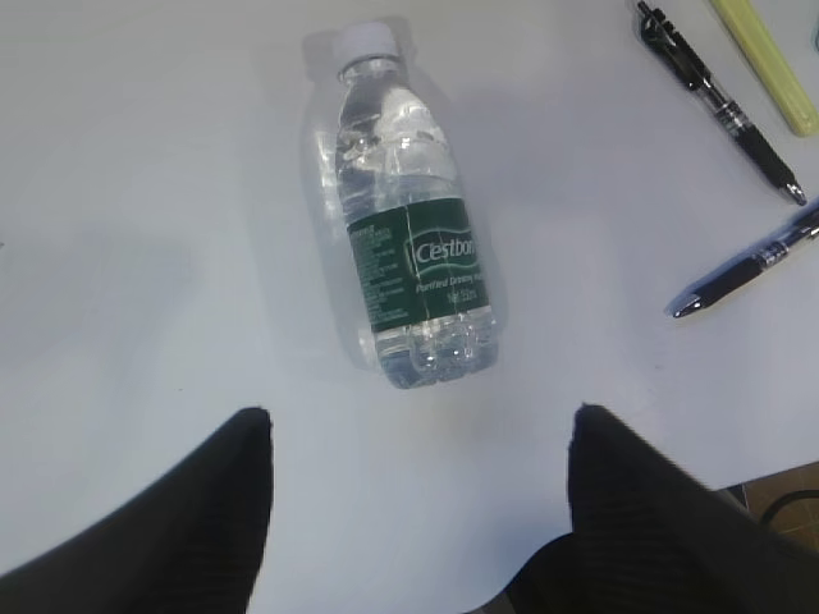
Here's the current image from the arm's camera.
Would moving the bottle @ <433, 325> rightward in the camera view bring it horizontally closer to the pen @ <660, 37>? Yes
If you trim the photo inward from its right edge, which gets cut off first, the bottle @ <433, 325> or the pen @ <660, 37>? The pen
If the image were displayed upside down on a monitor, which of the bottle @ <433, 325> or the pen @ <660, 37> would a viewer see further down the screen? The pen
